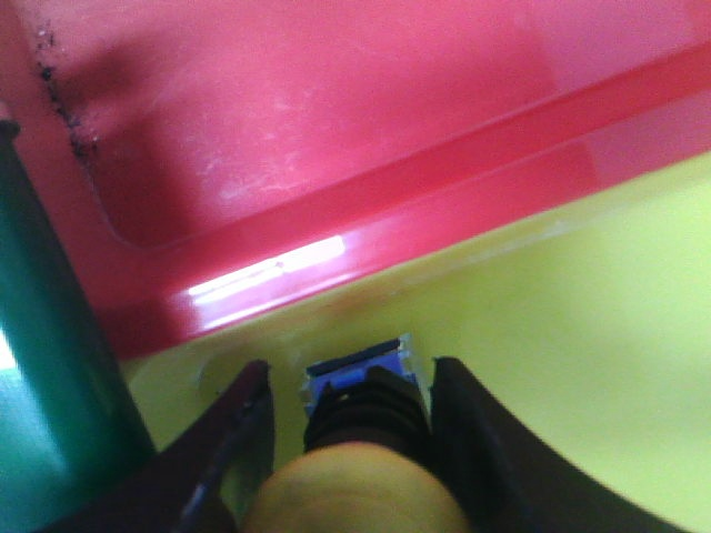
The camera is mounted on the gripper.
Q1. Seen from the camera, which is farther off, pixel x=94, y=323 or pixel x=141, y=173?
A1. pixel x=141, y=173

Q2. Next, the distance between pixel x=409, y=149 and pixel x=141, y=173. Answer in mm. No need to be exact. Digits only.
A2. 78

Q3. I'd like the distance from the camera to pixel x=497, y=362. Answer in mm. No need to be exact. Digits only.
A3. 163

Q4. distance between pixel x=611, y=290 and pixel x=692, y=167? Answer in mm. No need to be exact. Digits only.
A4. 40

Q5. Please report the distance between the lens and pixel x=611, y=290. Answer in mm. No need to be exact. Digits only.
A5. 161

